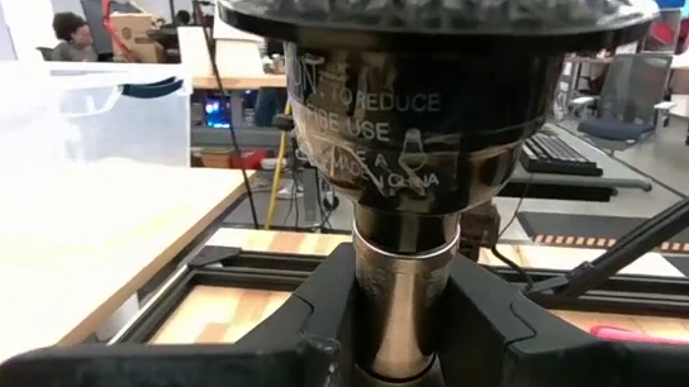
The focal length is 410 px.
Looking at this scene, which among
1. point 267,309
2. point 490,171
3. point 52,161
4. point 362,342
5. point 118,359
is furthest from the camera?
point 52,161

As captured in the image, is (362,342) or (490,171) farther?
(362,342)

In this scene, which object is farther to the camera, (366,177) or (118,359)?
(366,177)

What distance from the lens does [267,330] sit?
2.46 inches

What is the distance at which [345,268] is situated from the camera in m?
0.088

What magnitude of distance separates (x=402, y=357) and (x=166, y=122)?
30.77 inches

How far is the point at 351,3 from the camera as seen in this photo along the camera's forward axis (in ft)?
0.163

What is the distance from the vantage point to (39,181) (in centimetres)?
64.0

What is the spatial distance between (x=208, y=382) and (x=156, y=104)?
79.0 centimetres

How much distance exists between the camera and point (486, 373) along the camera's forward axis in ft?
0.223

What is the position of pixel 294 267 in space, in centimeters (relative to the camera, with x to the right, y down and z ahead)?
(-6.3, 9.5, 52.6)

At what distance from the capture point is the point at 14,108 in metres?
0.585

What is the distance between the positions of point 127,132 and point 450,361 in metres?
0.738

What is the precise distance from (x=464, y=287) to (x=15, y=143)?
0.740m

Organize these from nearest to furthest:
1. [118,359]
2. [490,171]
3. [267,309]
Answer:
[118,359], [490,171], [267,309]

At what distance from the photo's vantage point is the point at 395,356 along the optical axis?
3.26 inches

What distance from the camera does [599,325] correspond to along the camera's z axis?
1.446 ft

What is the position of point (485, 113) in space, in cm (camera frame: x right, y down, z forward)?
(1.9, -1.1, 5.5)

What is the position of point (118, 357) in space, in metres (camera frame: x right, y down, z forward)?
(-0.019, 0.014, 0.035)

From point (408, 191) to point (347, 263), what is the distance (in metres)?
0.034

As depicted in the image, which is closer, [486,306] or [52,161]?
[486,306]

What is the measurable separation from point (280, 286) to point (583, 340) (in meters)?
0.457

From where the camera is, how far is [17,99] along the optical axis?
0.578 metres
